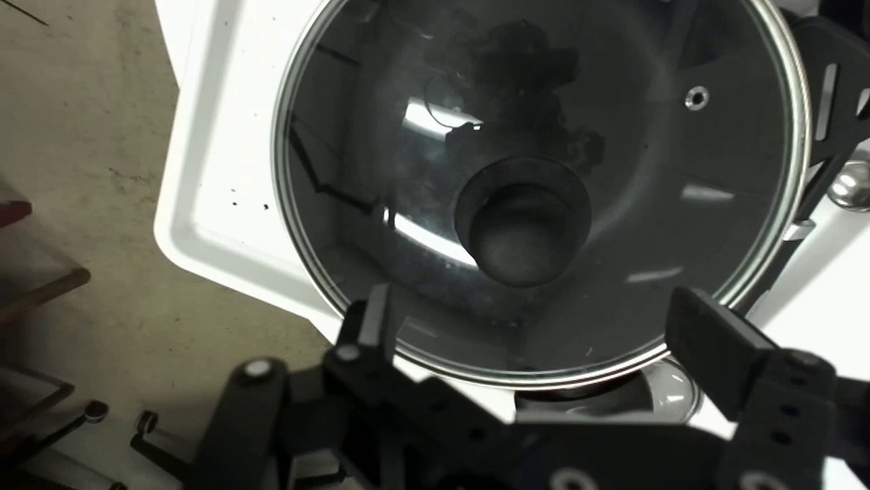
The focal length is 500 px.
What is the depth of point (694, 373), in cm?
14.5
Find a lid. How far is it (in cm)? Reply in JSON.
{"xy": [478, 199], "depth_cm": 20.8}
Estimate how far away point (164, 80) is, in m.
1.058
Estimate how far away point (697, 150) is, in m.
0.288
